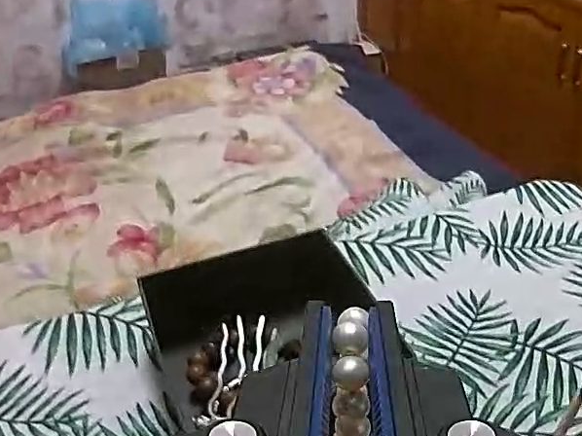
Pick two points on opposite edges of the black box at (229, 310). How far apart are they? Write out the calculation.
Physical size ≈ 13.9 cm
Endpoints: (159, 358), (331, 242)
Apparent size = √((331 − 159)² + (358 − 242)²) = 207 px
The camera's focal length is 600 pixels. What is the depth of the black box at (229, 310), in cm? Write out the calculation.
Distance = focal length × physical size / apparent size = 600 × 13.9 / 207 = 40.3 cm
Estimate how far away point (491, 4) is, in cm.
172.6
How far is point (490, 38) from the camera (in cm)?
178.0
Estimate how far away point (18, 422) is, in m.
0.312
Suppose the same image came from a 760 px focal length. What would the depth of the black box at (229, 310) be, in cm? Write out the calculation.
Distance = focal length × physical size / apparent size = 760 × 13.9 / 207 = 51.0 cm
